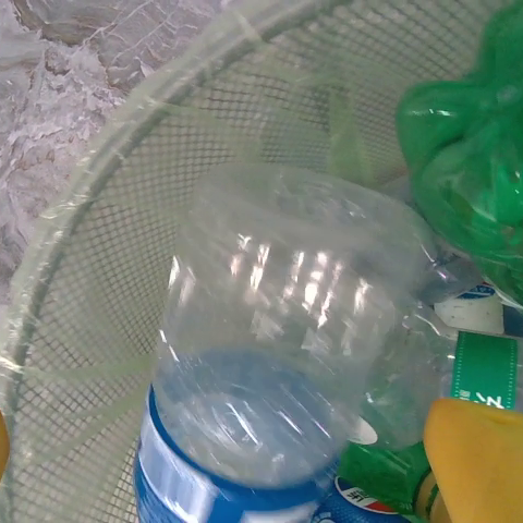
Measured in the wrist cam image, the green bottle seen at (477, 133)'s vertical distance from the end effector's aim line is 0.057m up.
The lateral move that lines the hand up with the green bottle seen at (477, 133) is 0.062m to the right.
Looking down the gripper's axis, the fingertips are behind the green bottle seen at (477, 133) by 0.033m.
